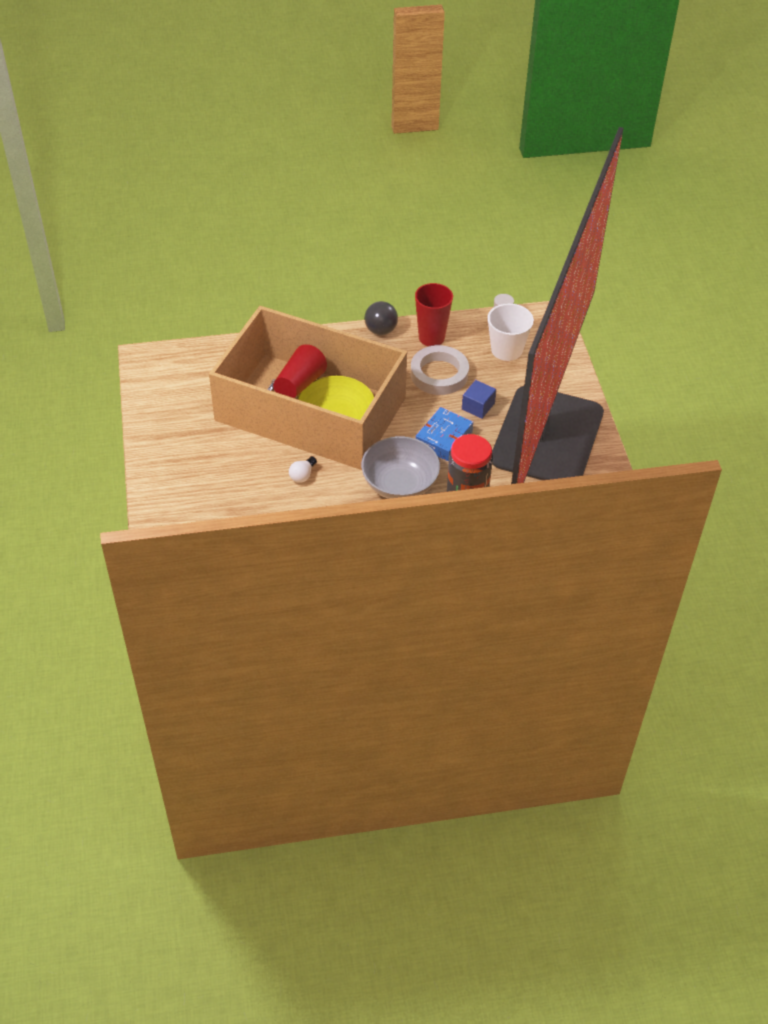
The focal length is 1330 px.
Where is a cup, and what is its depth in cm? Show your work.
Location: (300, 371)
Endpoints: (288, 362), (309, 383)
Size in pixels = √((309 − 288)² + (383 − 362)²) = 30 px
True size ≈ 5.5 cm
Depth = focal length × true size / size in pixels = 1330 × 5.5 / 30 = 243.8 cm
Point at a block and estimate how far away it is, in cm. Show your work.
Location: (478, 399)
Endpoints: (472, 413), (485, 384)
Size in pixels = √((485 − 472)² + (413 − 384)²) = 32 px
True size ≈ 6.0 cm
Depth = focal length × true size / size in pixels = 1330 × 6.0 / 32 = 249.4 cm
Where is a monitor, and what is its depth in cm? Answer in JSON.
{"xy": [552, 358], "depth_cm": 214.0}
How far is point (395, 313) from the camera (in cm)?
257.5
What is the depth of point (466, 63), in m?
4.553
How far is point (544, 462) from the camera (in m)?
2.387
